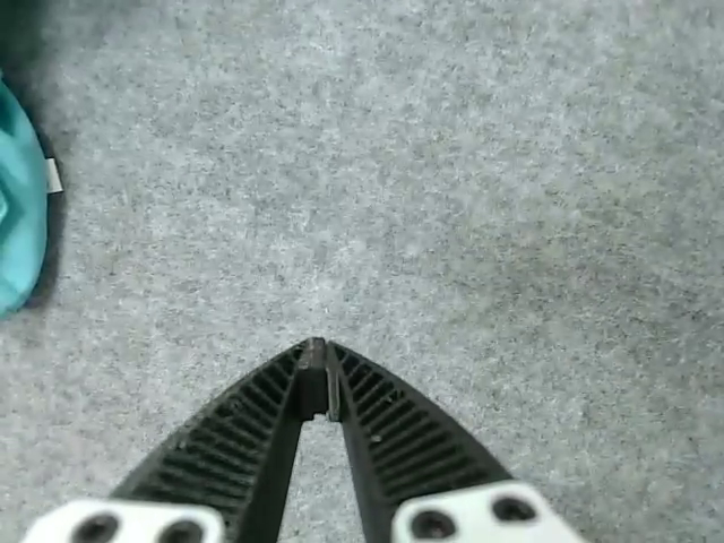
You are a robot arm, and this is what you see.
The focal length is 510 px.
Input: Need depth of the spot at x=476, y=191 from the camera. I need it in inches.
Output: approx. 7.9in
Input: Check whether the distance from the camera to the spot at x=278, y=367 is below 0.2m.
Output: yep
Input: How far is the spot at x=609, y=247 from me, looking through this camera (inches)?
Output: approx. 7.8in
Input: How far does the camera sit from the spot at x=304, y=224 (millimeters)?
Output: approx. 207mm
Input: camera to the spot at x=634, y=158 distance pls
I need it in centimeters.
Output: approx. 19.5cm
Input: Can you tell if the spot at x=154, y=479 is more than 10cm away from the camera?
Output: nope
